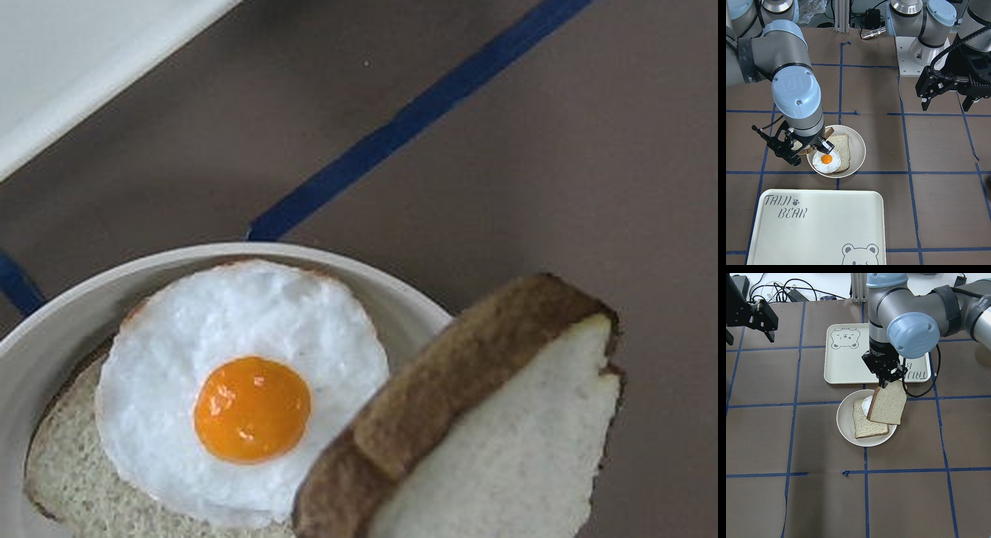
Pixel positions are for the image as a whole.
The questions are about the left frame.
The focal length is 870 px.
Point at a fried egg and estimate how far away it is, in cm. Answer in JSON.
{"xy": [253, 406], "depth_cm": 26.1}
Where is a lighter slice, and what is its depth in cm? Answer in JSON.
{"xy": [122, 497], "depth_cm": 27.9}
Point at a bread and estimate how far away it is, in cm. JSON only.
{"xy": [475, 462], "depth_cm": 16.3}
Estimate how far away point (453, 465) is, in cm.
16.0
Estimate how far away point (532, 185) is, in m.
0.287
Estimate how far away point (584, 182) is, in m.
0.289
